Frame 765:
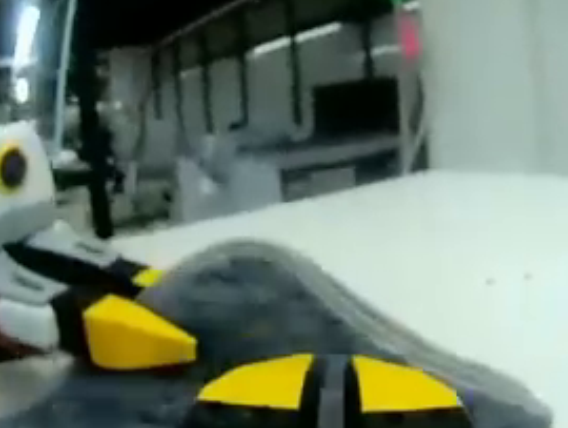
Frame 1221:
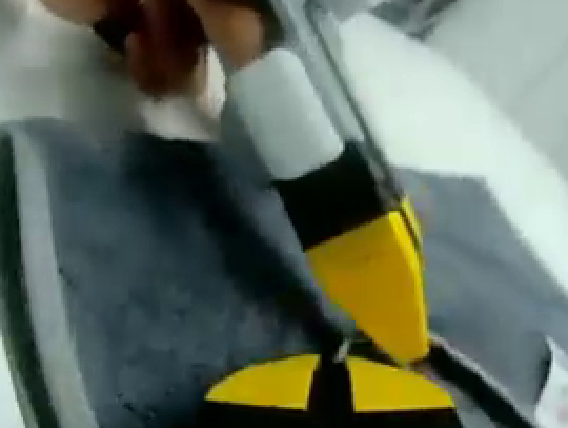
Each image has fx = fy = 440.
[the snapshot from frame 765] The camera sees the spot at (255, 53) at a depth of 477.3 cm.
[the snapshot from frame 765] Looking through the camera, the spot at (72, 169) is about 56.0 cm away.
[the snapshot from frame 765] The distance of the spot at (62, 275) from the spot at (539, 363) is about 28.5 cm.
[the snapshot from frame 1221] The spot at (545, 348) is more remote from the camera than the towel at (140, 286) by 9.0 cm.
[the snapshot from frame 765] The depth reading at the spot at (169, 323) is 18.8 cm.
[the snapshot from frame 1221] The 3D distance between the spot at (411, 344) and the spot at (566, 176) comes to 274.9 cm.
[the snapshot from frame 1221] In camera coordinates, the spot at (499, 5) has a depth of 228.2 cm.
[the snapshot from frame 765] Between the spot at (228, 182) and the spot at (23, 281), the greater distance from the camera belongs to the spot at (228, 182).
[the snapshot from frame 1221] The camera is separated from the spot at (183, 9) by 14.8 cm.
